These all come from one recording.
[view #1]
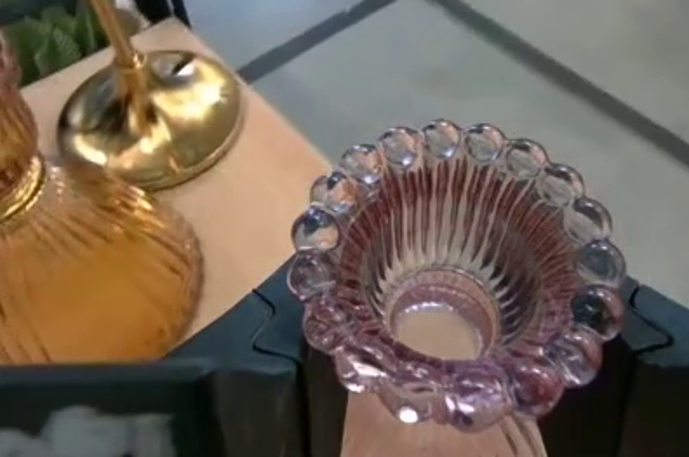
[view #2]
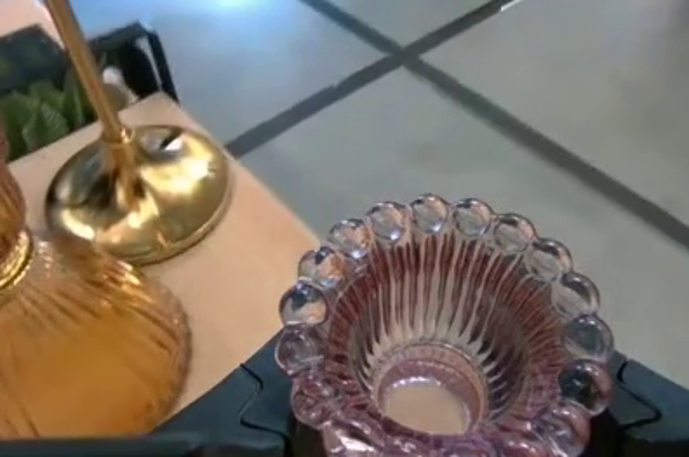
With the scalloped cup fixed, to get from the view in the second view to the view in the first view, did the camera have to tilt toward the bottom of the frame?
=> Yes
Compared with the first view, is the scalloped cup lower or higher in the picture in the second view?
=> Lower
